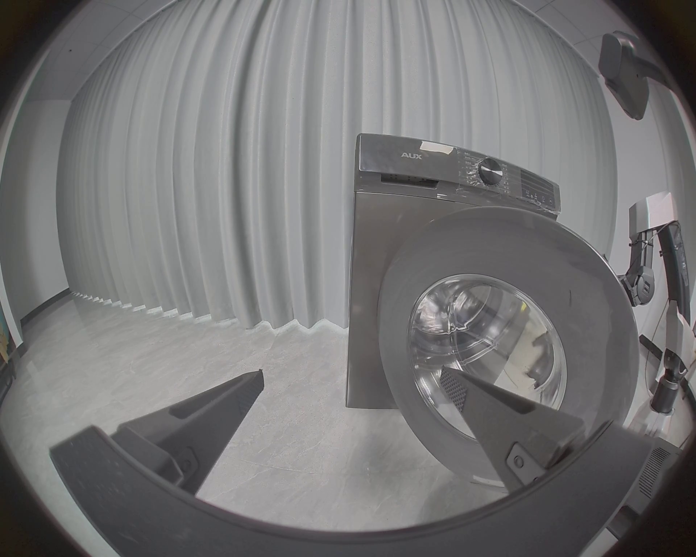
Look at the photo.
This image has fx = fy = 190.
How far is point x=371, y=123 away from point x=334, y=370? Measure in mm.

1149 millimeters

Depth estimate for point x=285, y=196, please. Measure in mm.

862 millimeters

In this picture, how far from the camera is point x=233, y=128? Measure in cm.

67.3 centimeters

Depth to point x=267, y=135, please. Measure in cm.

72.2 centimeters

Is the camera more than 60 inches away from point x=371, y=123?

no

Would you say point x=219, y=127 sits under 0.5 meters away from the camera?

no

